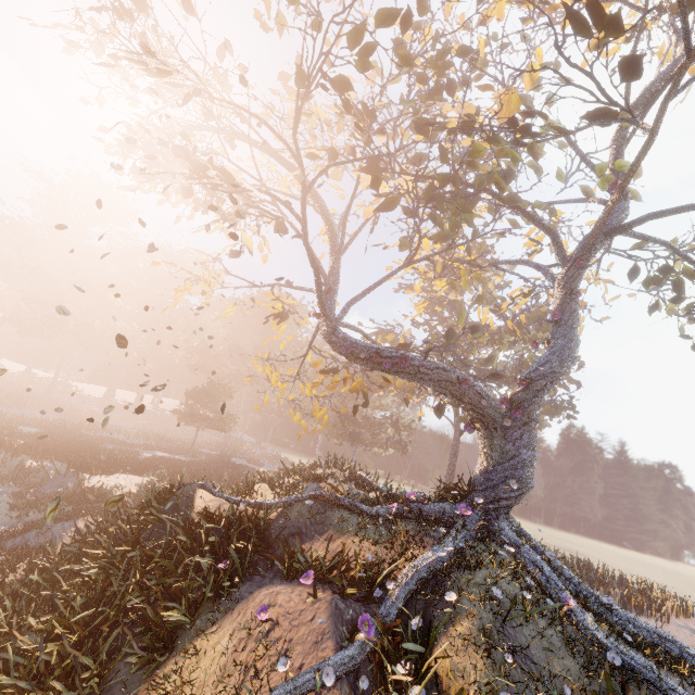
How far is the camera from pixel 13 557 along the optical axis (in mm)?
11969

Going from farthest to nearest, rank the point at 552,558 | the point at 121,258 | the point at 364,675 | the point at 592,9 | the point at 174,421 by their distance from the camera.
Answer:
the point at 174,421 > the point at 121,258 > the point at 552,558 > the point at 592,9 > the point at 364,675

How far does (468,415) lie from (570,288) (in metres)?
6.07

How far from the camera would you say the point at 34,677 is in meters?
7.18

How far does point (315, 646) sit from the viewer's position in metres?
6.57

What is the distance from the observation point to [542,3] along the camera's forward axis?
530 inches

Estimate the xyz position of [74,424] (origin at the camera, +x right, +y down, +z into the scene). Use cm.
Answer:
(-3313, 929, 4216)

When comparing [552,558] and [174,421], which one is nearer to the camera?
[552,558]

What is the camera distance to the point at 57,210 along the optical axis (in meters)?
63.0

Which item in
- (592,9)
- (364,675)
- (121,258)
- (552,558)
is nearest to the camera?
(364,675)

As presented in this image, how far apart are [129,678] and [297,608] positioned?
3.54 metres

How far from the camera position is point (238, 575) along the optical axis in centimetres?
845

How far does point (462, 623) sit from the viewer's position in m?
7.10

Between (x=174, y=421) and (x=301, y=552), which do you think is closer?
(x=301, y=552)

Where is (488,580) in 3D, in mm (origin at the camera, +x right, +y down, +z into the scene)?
(3313, 5488, 8188)

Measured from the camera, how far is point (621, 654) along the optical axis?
6977 millimetres

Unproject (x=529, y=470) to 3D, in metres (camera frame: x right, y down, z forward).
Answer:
(5.87, 3.98, 11.21)

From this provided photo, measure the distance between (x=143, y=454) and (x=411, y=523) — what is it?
32.8 metres

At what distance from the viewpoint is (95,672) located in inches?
271

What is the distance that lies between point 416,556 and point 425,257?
11.8m

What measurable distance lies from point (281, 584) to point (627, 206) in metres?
17.1

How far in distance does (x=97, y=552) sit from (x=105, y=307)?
59.7 meters

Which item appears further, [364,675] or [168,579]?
[168,579]
